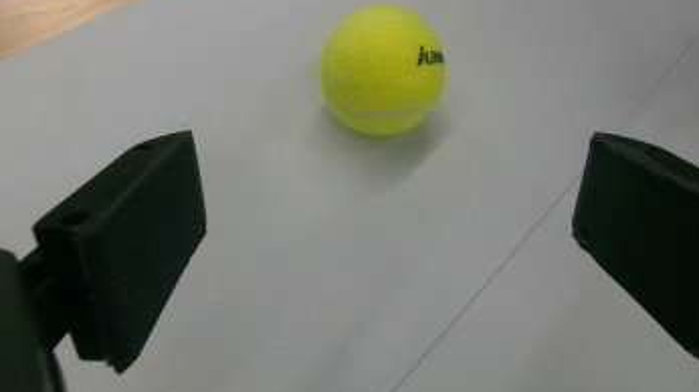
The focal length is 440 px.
I'd like to know the width of the fuzzy yellow tennis ball.
6.2 cm
What's the distance to the fuzzy yellow tennis ball from the camera position?
20.1 cm
